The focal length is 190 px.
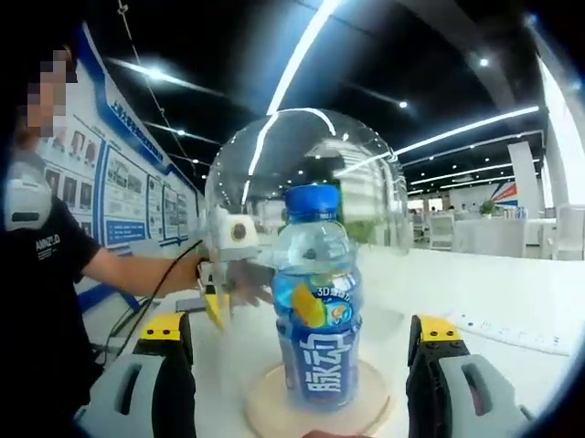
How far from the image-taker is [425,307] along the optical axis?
32.8cm

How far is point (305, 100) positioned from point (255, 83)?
2.753ft

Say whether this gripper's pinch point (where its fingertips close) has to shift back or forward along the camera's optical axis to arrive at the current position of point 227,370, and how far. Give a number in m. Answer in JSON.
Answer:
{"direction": "forward", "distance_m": 0.071}

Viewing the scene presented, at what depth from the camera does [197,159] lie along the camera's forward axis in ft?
13.52

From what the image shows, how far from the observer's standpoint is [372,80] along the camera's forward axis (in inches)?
78.38

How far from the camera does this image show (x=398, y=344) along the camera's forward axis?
0.754ft

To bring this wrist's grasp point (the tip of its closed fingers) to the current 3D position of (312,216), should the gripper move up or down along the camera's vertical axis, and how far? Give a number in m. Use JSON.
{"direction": "up", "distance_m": 0.061}

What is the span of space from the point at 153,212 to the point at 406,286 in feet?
11.28

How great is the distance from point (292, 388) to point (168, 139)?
4195 millimetres

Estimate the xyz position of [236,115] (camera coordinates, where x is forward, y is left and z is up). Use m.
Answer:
(2.754, 1.080, 1.846)

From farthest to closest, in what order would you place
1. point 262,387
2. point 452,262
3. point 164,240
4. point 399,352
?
point 164,240
point 452,262
point 399,352
point 262,387

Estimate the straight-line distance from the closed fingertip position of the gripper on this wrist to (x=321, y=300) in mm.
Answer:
17

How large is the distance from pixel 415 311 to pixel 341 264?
33.3 centimetres

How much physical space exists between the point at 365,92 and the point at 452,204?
412.6cm

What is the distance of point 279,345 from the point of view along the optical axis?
274 mm

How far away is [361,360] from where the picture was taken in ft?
0.64

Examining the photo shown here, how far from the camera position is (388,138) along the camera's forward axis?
344.5cm

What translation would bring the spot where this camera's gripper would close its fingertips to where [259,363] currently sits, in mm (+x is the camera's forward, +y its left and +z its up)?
(95, 71, -147)

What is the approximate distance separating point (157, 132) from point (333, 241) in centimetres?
376.9

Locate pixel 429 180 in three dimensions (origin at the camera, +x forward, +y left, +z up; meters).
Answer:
(4.831, -3.915, 1.359)

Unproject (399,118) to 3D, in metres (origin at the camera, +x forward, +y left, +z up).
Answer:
(2.752, -1.786, 1.919)

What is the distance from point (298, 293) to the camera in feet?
0.39

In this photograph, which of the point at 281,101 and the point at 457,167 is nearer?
the point at 281,101

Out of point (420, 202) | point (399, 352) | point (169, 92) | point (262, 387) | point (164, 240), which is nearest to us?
point (262, 387)

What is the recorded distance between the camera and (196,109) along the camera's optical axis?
2387 mm

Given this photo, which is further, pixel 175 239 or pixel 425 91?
pixel 175 239

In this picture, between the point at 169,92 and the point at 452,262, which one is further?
the point at 169,92
